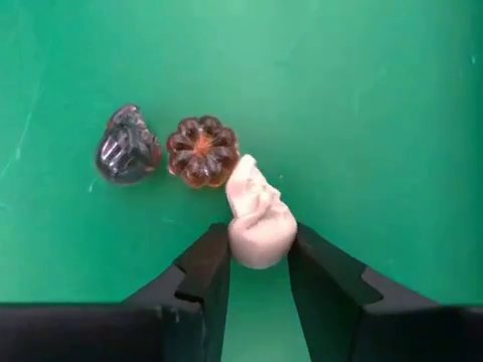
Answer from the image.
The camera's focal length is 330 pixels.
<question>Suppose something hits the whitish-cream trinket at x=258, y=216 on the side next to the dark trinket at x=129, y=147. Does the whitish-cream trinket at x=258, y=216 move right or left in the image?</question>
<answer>Right</answer>
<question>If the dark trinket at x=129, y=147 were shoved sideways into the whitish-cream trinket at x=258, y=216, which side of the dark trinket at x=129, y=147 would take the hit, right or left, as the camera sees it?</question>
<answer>Right</answer>
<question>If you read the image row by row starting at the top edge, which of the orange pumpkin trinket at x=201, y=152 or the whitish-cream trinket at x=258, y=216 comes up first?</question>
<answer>The orange pumpkin trinket</answer>
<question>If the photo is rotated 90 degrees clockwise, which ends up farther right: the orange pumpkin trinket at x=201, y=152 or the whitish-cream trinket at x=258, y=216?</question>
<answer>The orange pumpkin trinket</answer>
